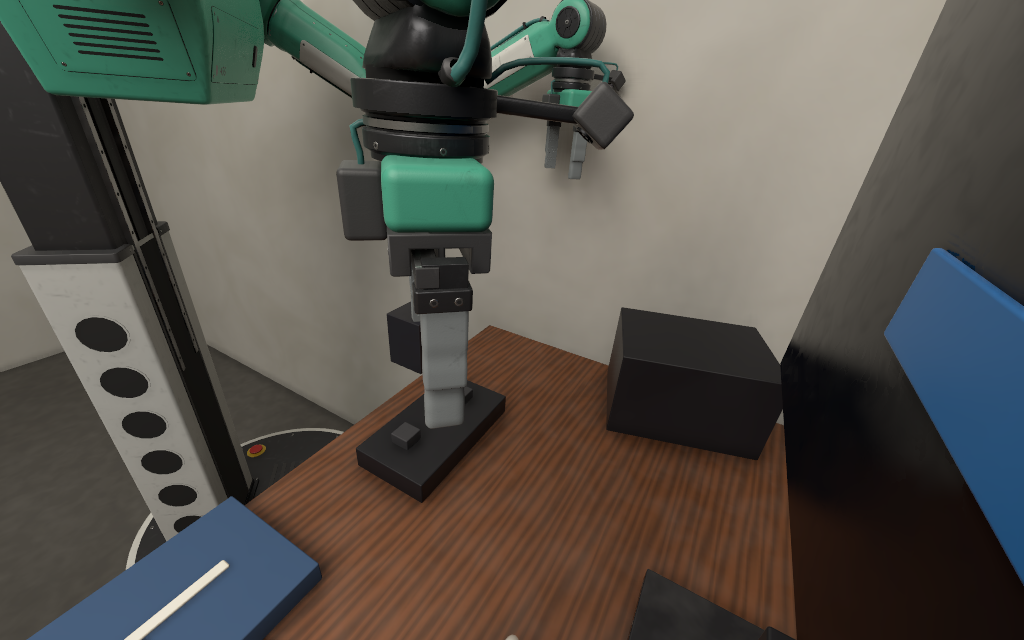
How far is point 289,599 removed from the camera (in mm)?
412

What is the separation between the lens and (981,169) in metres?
0.187

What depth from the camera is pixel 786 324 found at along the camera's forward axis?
747 mm

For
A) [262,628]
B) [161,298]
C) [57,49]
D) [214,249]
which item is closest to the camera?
[262,628]

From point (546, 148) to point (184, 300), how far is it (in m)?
0.768

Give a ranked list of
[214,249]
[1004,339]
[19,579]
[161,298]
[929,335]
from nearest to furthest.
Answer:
[1004,339], [929,335], [161,298], [19,579], [214,249]

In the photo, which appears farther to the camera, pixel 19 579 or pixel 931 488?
pixel 19 579

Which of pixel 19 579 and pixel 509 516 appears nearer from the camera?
pixel 509 516

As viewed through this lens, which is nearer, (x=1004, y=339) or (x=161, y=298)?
(x=1004, y=339)

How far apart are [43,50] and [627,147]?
810 mm

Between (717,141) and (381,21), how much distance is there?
672mm

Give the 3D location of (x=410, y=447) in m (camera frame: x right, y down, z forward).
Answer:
(-0.145, 0.182, 0.578)

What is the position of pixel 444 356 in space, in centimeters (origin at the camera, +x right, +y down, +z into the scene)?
(-3.2, 1.7, 19.4)

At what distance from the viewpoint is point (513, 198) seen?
3.027 ft

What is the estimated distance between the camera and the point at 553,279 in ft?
3.125

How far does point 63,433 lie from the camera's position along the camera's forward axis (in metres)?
1.538

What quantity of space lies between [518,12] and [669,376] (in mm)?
721

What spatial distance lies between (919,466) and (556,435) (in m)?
0.531

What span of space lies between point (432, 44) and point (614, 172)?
2.288 feet

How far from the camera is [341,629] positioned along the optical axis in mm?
408

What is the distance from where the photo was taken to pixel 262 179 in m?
1.351

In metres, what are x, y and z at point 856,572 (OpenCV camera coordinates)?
(0.154, 0.113, 0.182)

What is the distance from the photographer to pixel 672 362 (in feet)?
2.003
